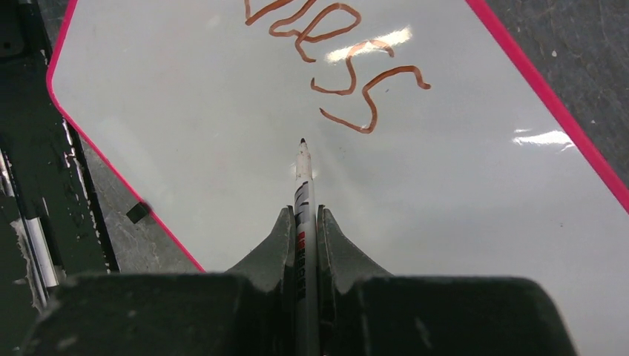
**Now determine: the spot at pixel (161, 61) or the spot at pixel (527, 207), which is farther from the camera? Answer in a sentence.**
For the spot at pixel (161, 61) versus the spot at pixel (527, 207), the deeper object is the spot at pixel (161, 61).

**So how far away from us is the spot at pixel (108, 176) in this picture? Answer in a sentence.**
The depth of the spot at pixel (108, 176) is 32 centimeters.

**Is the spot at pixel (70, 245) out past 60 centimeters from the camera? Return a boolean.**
False

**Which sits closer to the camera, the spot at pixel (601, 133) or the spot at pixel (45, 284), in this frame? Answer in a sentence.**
Checking the spot at pixel (601, 133) against the spot at pixel (45, 284), the one with less depth is the spot at pixel (45, 284).

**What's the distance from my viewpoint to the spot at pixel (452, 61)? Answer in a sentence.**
The spot at pixel (452, 61) sits 16 centimeters from the camera.

